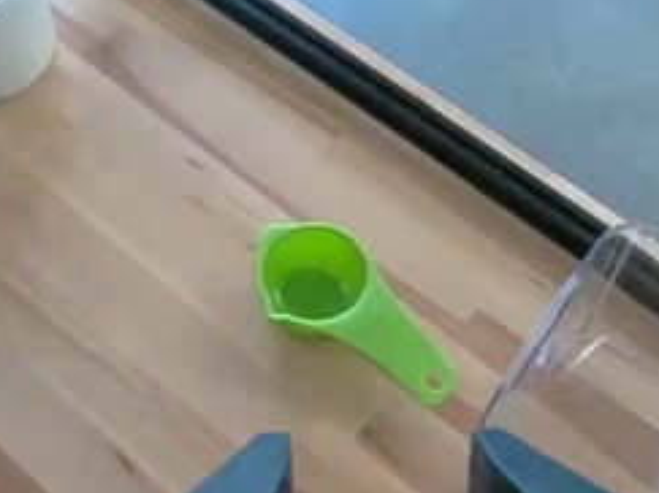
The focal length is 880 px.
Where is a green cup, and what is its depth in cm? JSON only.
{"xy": [329, 299], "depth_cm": 53.6}
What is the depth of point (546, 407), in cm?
51.1
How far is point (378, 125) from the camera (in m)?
0.60
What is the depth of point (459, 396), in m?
0.51
